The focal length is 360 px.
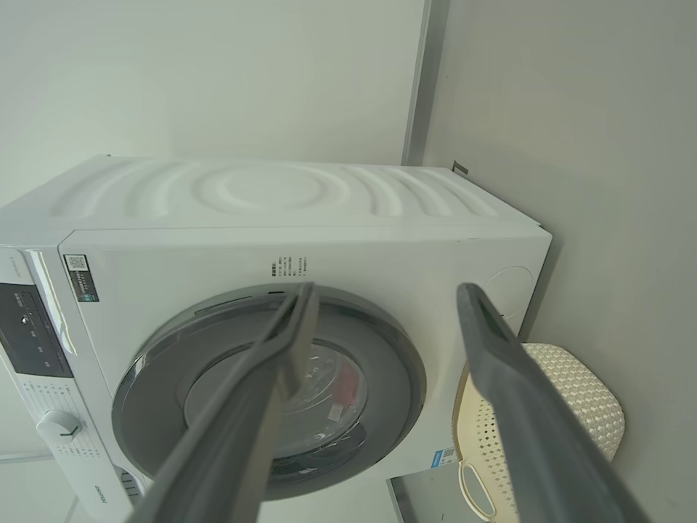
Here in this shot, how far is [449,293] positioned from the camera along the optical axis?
1.814ft

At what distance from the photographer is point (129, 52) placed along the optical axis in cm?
92.0

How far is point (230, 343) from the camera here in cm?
50.5

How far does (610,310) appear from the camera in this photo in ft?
1.55

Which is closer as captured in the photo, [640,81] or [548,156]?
[640,81]

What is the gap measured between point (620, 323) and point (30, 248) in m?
0.77

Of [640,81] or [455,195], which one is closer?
[640,81]

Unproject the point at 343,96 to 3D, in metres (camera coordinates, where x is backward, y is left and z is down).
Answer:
(-1.012, 0.014, -0.451)

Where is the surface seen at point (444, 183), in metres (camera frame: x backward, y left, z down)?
(-0.777, -0.211, -0.171)

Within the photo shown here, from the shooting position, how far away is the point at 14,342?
0.50m

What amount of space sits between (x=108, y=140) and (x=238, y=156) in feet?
1.08

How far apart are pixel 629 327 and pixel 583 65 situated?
0.41m

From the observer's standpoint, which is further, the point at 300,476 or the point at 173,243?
the point at 300,476

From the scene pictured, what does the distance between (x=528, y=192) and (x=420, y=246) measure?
0.30 meters

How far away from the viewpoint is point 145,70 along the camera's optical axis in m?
0.94

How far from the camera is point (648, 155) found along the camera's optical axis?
0.43 meters

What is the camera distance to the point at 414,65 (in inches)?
38.94

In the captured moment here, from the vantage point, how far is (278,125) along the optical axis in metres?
1.03

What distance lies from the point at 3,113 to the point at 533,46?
123.9cm

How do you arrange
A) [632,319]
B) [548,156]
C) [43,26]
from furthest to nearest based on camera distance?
[43,26]
[548,156]
[632,319]

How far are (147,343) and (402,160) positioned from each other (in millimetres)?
842

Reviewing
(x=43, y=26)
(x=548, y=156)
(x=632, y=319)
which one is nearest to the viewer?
(x=632, y=319)

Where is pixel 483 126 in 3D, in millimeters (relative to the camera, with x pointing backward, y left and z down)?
(-832, -315, -317)
